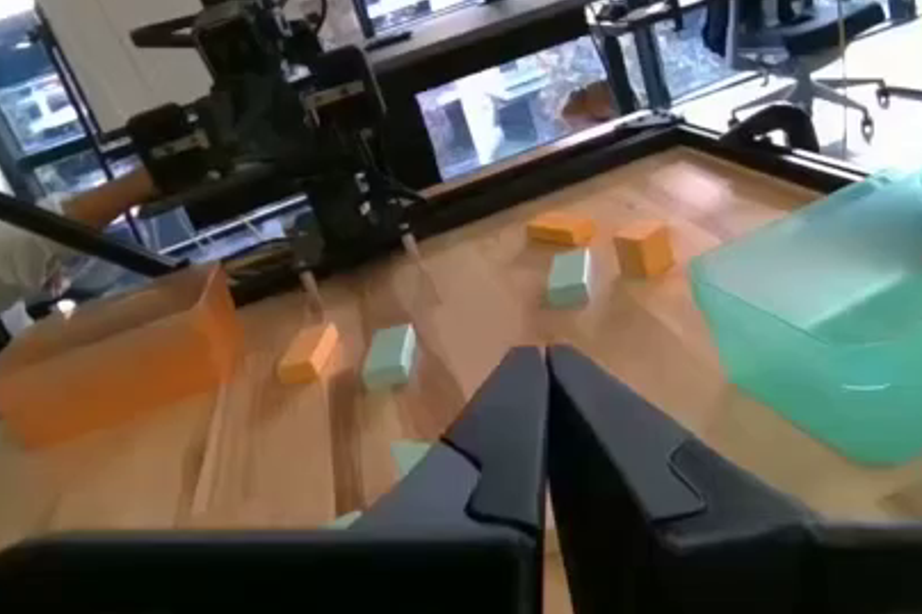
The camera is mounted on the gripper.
Looking at this frame, should the TCP go left to align with the orange block seen at (642, 243)? Answer: Nope
Distance from the end of the fingers to the teal plastic bin seen at (902, 304), please. Measure in centimetres. Answer: 38.0
how far is the orange block seen at (642, 243) in front of gripper along the direction its pointing
Measure in centimetres. Answer: 40.3
